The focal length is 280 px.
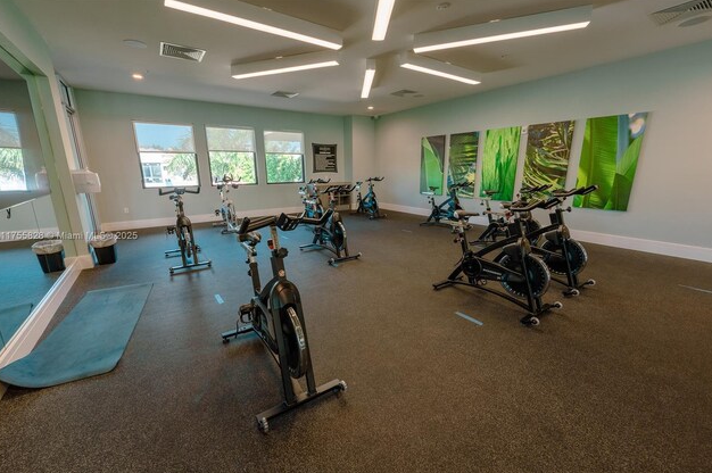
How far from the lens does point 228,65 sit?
14.6ft

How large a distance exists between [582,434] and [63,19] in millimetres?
5821

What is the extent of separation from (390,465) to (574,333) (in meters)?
2.05

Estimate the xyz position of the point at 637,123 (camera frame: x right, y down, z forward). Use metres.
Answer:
(4.48, -1.80, 4.49)

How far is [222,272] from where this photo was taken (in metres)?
4.01

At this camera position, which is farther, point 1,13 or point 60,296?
point 60,296

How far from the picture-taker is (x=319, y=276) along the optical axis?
382 cm

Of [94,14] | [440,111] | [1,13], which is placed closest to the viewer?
[1,13]

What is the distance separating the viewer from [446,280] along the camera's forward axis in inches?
140

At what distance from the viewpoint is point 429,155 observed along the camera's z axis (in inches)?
308

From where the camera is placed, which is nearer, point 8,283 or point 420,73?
point 8,283

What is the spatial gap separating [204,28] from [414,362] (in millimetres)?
4193

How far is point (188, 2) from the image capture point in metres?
2.54

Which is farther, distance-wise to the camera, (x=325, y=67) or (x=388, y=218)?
(x=388, y=218)

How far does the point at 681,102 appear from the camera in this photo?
163 inches

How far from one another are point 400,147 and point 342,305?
268 inches

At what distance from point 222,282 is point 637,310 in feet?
15.1

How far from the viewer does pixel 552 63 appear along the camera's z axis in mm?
4533

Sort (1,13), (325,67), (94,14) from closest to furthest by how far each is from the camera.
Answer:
1. (1,13)
2. (94,14)
3. (325,67)

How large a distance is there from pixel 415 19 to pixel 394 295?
3071mm

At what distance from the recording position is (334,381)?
1825 millimetres

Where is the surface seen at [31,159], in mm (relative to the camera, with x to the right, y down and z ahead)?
(-3717, -880, 3233)

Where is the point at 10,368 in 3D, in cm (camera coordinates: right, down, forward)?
(-236, 91, 194)
